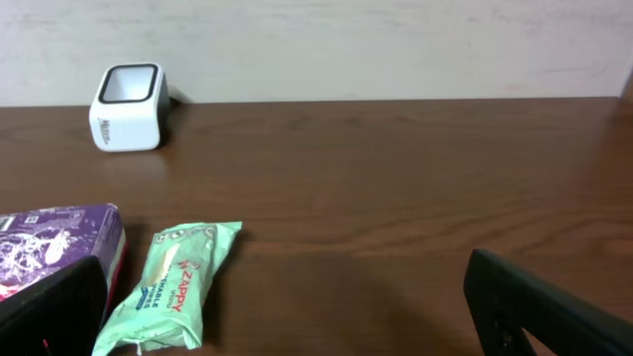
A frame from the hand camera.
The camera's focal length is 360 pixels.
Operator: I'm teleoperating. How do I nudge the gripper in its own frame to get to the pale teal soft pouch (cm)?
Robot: 7.9 cm to the left, 11.7 cm down, 8.8 cm forward
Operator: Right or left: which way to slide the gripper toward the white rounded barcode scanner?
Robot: left
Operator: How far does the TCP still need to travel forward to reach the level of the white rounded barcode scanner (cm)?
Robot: 37.3 cm
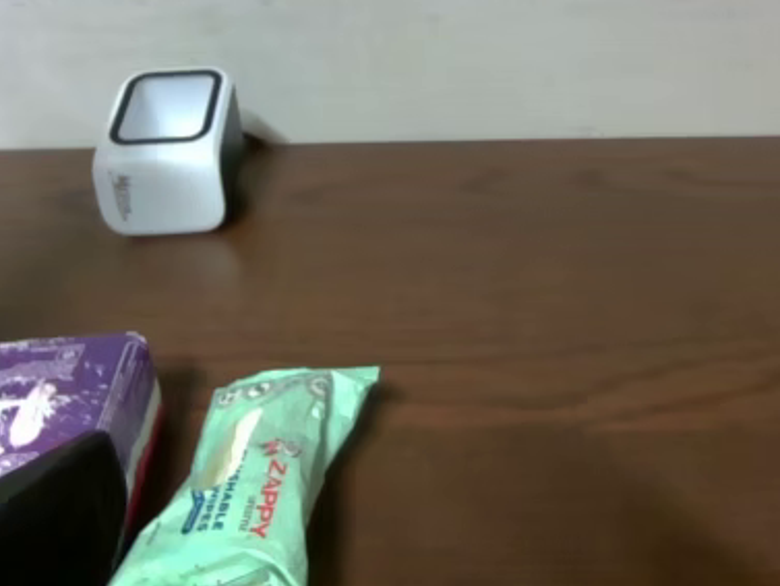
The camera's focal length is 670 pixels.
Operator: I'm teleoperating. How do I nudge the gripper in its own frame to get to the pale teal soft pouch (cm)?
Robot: 7.8 cm to the left, 11.6 cm down, 8.7 cm forward
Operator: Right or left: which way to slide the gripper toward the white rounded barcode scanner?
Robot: left
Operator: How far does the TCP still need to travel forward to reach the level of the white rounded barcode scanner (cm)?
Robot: 36.8 cm
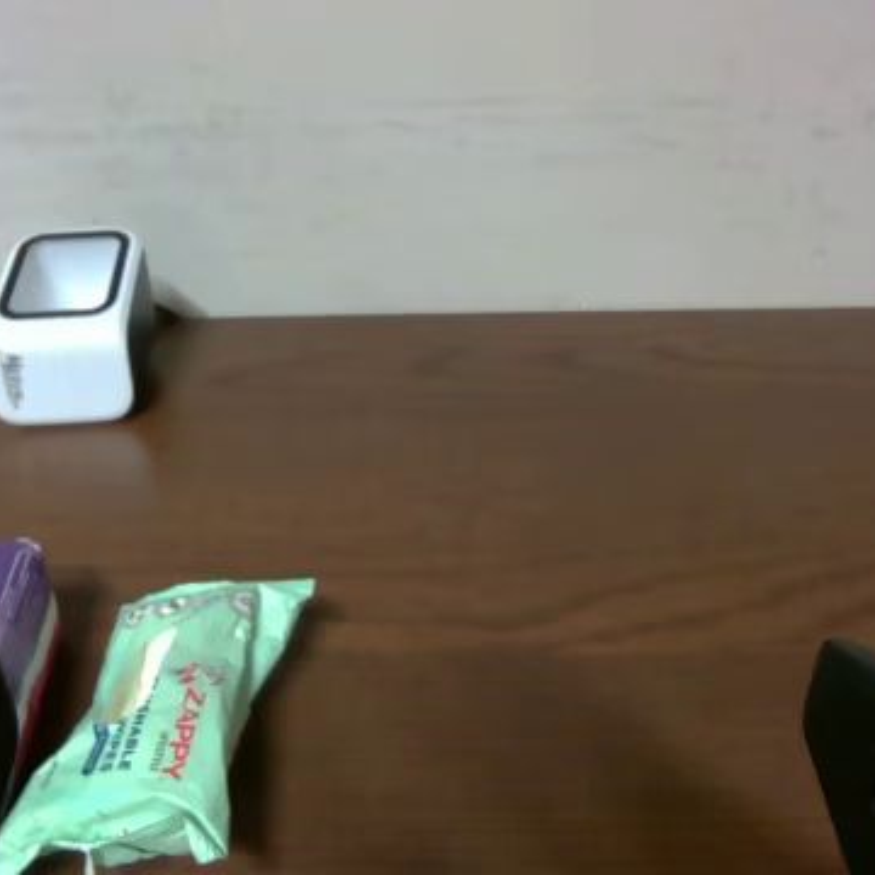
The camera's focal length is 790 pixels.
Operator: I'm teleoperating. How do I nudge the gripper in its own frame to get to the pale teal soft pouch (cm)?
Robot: 7.8 cm to the left, 11.7 cm down, 8.7 cm forward
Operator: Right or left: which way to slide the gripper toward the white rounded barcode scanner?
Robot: left
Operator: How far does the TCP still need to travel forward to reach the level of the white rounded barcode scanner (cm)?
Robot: 35.7 cm
